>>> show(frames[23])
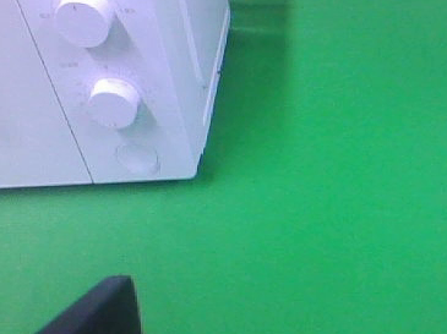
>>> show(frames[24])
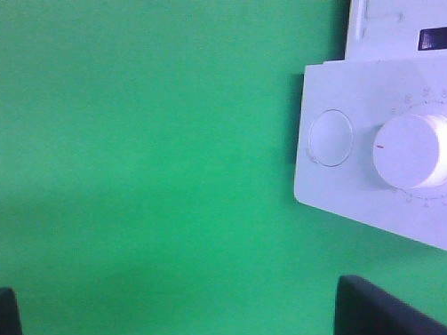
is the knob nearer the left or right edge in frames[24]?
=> right
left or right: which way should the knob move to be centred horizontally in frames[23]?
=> right
